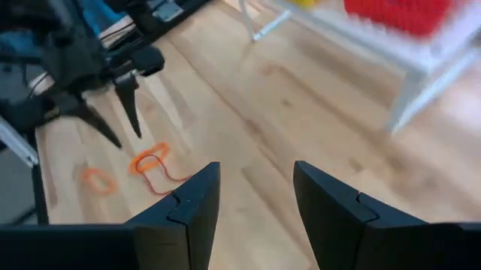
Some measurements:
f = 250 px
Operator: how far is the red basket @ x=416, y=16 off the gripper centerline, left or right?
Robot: 144 millimeters to the right
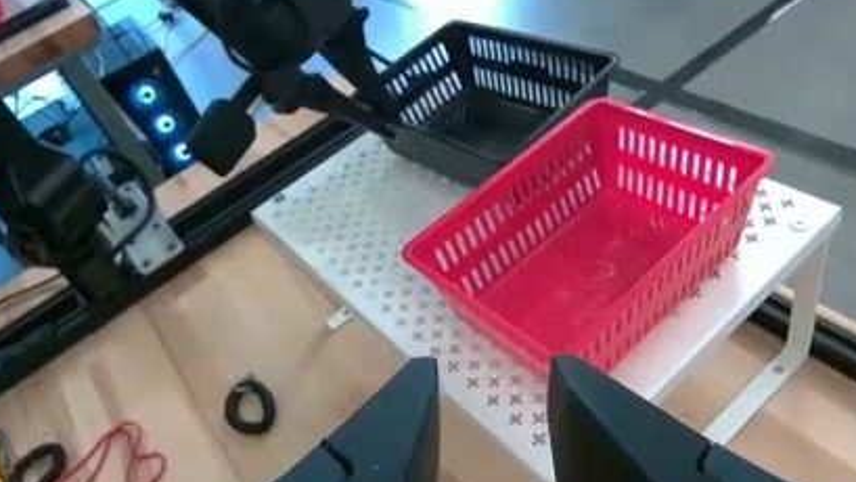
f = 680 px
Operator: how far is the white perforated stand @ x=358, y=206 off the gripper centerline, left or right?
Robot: 70 millimeters to the left
